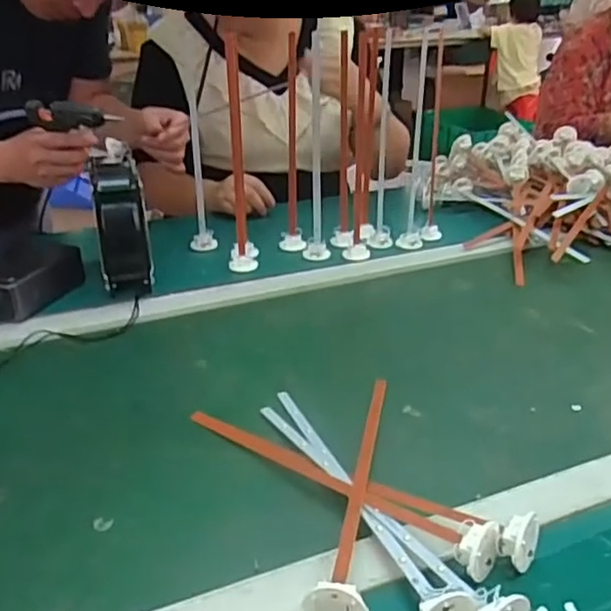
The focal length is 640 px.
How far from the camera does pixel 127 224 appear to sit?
2.504 feet

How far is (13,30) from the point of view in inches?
41.46

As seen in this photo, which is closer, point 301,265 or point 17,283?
point 17,283

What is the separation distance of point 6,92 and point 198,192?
0.423 m

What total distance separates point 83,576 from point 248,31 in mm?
1008

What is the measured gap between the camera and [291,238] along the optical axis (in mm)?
955

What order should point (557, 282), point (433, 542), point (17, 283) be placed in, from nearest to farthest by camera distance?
point (433, 542) < point (17, 283) < point (557, 282)

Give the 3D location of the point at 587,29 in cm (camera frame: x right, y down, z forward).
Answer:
(70.7, -69.2, 161.1)

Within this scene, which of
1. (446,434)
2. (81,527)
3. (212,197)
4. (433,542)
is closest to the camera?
(433,542)

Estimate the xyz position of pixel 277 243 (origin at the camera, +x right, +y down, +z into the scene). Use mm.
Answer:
(-43, -95, 981)

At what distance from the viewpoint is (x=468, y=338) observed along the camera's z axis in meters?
0.716

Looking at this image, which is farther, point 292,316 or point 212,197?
point 212,197

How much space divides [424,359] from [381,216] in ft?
1.102

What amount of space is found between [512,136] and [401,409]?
781 mm

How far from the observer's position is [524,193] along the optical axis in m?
1.044

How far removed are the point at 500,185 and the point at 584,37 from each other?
0.751 metres

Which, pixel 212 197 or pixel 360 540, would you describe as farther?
pixel 212 197

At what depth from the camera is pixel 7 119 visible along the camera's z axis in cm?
97.2

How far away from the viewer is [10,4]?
40.70 inches

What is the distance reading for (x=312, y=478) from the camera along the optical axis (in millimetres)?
515

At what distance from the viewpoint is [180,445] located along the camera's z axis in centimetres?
56.2

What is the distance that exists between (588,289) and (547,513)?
1.515 feet

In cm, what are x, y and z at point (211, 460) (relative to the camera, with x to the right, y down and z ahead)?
(-7.9, 13.1, 54.3)
